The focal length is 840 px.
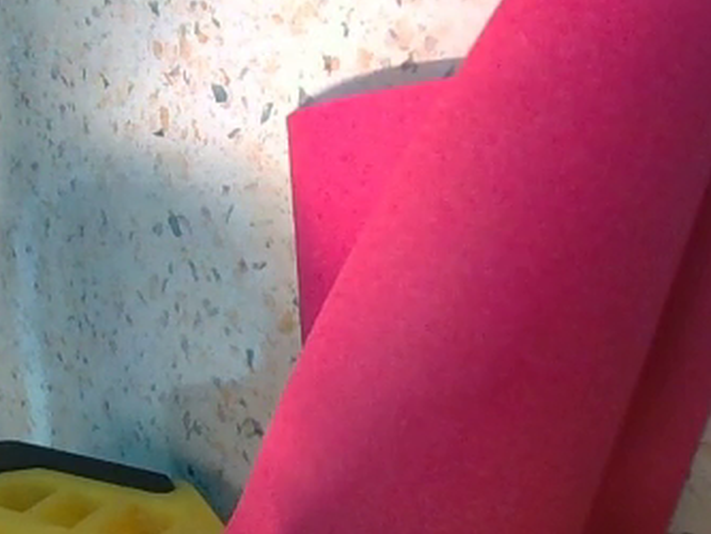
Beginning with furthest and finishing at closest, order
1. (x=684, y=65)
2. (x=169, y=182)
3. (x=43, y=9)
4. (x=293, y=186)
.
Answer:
(x=43, y=9) → (x=169, y=182) → (x=293, y=186) → (x=684, y=65)

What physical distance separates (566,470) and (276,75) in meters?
0.07

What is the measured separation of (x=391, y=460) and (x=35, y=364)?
5.84 inches

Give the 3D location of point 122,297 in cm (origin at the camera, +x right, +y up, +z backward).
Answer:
(-4.6, -0.6, -16.9)

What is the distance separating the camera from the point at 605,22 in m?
0.07

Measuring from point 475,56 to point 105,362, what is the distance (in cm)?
12.5

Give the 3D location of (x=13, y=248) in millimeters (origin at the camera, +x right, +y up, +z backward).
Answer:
(-82, 4, -207)

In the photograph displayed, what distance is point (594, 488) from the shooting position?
0.264ft

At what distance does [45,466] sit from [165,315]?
3.4 cm

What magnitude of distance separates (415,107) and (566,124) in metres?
0.03

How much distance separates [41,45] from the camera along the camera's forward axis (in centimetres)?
18.2

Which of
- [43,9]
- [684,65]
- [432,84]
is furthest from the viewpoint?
[43,9]

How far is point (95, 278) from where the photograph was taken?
177mm

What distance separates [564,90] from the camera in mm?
72

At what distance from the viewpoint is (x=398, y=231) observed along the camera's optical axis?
80mm

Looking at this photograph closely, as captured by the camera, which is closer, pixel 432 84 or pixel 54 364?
pixel 432 84

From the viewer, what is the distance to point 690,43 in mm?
69

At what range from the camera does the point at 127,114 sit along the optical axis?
15.9cm

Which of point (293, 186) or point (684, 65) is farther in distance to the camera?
point (293, 186)

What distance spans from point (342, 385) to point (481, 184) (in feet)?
0.08

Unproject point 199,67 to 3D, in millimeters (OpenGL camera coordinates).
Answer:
(-25, 32, -139)

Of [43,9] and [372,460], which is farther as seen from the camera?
[43,9]

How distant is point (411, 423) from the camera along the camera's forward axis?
0.262 ft
